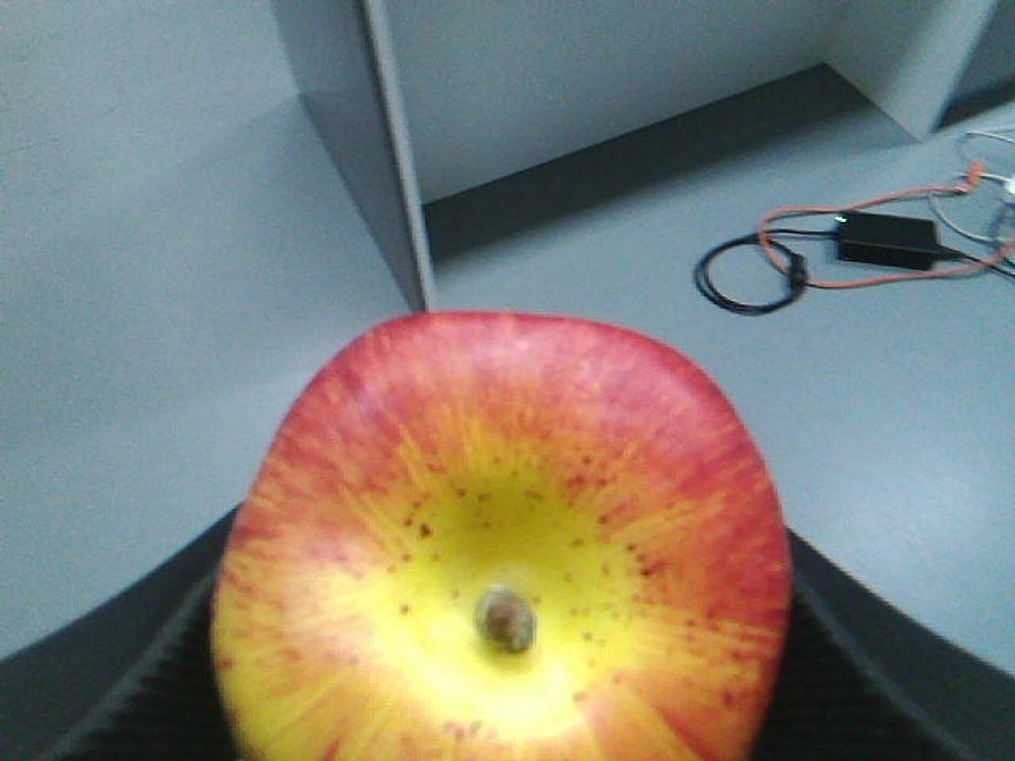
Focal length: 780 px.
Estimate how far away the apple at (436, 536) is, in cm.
8.6
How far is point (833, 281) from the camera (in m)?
1.446
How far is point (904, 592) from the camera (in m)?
1.122
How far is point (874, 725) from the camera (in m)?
0.071
